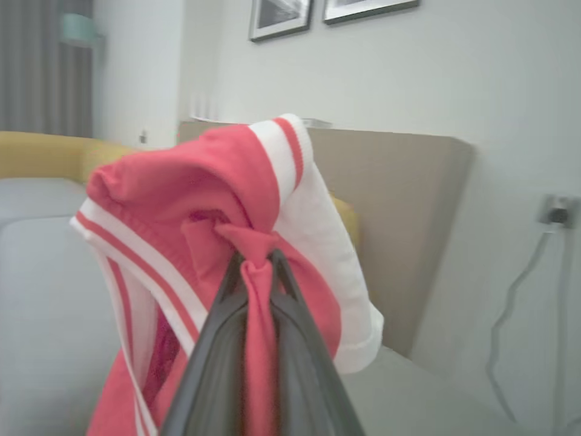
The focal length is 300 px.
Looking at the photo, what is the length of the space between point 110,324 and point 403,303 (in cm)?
81.4

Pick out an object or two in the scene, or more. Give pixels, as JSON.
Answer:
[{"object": "red-and-white garment", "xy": [185, 200]}]

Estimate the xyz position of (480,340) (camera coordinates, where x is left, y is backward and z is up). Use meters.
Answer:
(-0.584, -0.943, -0.376)

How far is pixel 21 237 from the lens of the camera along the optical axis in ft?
3.285

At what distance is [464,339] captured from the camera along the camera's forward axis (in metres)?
0.974

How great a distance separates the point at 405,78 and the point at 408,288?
704 mm

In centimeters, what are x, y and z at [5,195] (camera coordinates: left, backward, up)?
(165.0, -151.0, 13.5)

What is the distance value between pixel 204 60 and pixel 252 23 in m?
0.384

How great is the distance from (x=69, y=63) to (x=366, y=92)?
10.404 feet

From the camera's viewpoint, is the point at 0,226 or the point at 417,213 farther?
the point at 0,226

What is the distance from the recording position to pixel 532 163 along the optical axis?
2.750 ft

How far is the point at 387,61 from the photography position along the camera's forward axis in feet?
3.626

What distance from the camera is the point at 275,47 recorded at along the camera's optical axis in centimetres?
146.6

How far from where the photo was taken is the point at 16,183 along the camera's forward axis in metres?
1.820

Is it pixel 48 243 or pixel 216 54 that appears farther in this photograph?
pixel 216 54

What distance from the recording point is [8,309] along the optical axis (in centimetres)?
65.0

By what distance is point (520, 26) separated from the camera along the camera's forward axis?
831 millimetres

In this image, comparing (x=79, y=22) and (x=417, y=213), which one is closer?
(x=417, y=213)
